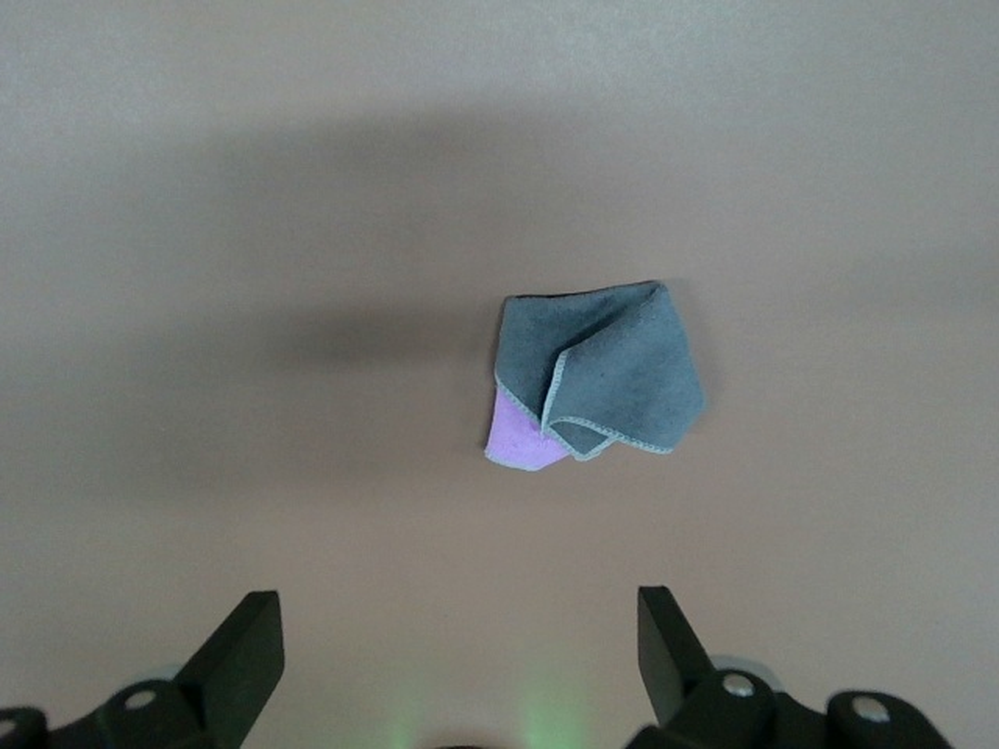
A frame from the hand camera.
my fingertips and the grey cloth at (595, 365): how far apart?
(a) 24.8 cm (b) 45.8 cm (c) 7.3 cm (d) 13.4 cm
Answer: a
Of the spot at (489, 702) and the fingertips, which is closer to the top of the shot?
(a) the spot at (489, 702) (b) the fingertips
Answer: b
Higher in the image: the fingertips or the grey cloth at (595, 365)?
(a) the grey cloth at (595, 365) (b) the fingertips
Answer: a
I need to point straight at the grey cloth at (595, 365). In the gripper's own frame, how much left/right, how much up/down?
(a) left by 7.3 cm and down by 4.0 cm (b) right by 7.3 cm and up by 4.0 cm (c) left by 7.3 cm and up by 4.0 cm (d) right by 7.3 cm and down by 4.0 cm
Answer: b
